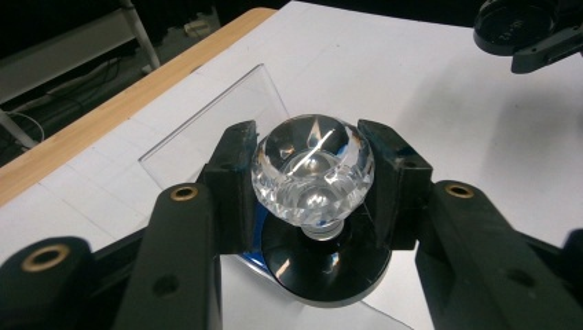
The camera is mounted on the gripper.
### between the point at [213, 198] and the point at [79, 123] which is further from camera
the point at [79, 123]

### Is the point at [527, 29] nearer the camera than the point at [190, 267] is?
nope

### I need to know: is the point at [426, 220] over 150 mm from the camera?
nope

### Is it the case that the point at [8, 95] is closer to the camera than the point at [421, 304]?
nope

### Find the distance between the point at [421, 304] and the point at [190, 267].
207 mm

